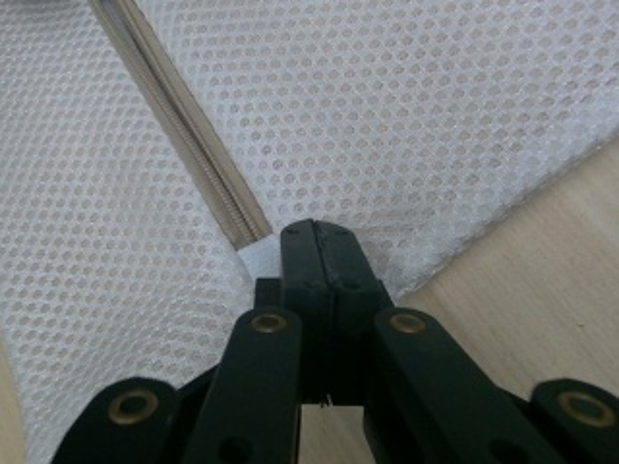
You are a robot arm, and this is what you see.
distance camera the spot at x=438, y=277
11.1 centimeters.

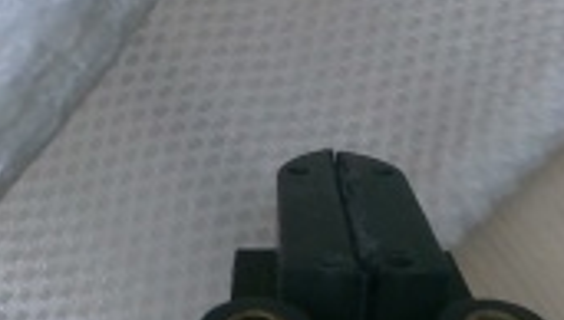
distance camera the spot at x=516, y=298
13.5 centimeters.

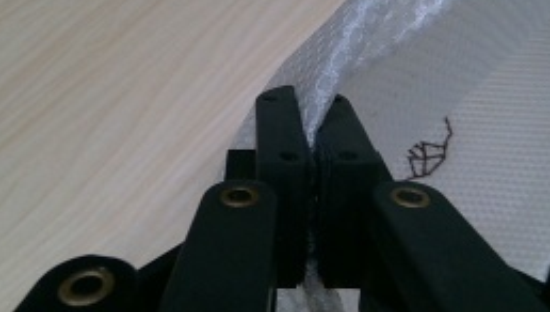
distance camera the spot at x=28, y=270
25.1 centimeters.

